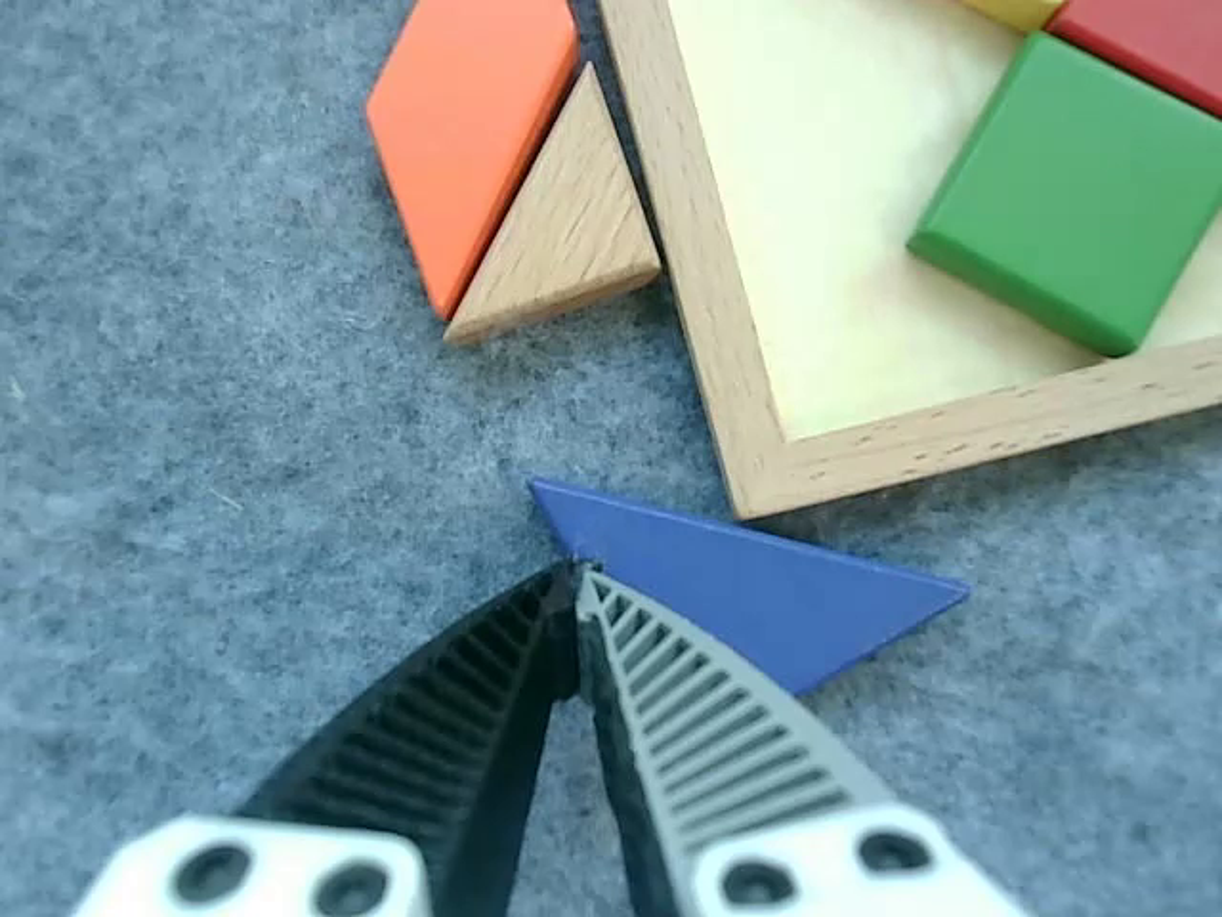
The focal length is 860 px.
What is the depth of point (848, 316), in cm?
13.1
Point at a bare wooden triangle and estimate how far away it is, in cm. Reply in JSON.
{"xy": [569, 247], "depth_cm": 12.7}
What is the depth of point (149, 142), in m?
0.141
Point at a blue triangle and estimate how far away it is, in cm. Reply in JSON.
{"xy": [799, 610], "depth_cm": 12.0}
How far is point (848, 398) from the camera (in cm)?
13.0
